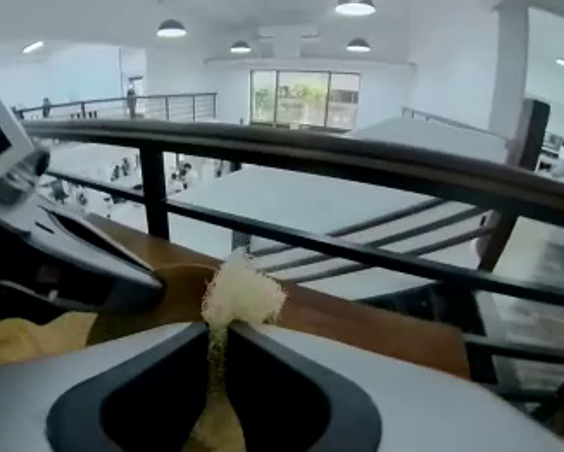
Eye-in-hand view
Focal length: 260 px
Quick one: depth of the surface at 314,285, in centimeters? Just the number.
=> 246.3
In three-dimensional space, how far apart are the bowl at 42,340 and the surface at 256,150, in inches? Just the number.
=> 21.2
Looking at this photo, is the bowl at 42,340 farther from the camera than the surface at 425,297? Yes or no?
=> no
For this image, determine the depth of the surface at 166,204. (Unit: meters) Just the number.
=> 0.692
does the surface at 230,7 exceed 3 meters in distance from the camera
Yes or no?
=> yes
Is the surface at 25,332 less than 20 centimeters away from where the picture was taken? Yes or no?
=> no
